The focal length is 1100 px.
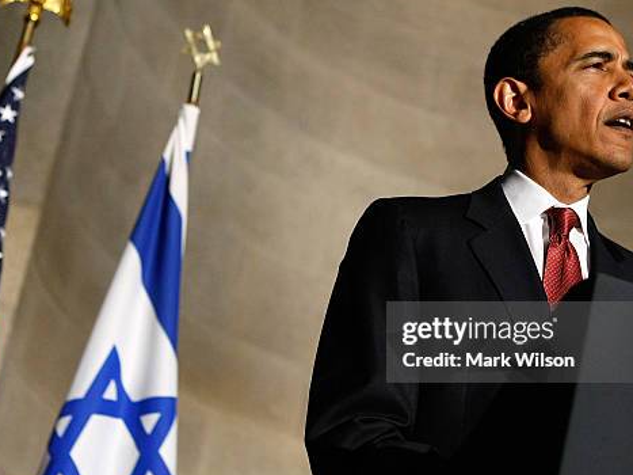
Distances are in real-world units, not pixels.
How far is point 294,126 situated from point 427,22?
47.3 inches

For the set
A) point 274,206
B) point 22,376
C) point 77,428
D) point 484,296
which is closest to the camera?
point 484,296

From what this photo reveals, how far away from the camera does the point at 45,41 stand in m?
5.68

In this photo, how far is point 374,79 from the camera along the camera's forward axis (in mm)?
6901

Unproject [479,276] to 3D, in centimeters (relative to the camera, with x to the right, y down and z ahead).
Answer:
(21, 5, 144)

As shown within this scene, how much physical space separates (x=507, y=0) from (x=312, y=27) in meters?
1.42

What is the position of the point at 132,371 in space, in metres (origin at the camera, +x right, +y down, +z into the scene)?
(-0.69, 0.50, 4.15)

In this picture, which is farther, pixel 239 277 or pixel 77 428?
pixel 239 277

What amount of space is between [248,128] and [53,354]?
1.78m

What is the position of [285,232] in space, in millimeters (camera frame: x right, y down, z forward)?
(-185, -28, 6542)

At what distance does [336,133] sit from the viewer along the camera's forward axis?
675 cm

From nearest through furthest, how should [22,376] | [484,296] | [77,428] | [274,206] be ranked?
[484,296] < [77,428] < [22,376] < [274,206]

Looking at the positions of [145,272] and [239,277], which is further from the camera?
[239,277]

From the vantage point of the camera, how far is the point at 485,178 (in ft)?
22.7

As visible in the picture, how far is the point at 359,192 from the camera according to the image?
22.1ft

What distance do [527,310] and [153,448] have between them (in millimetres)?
2846

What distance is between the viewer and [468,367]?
51.9 inches

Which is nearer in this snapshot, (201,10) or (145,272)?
(145,272)

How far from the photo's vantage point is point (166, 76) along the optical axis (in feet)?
20.3

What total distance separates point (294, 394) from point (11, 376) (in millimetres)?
1654

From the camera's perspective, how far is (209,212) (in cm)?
635

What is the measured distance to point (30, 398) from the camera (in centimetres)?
553

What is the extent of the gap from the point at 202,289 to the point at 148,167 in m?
0.77
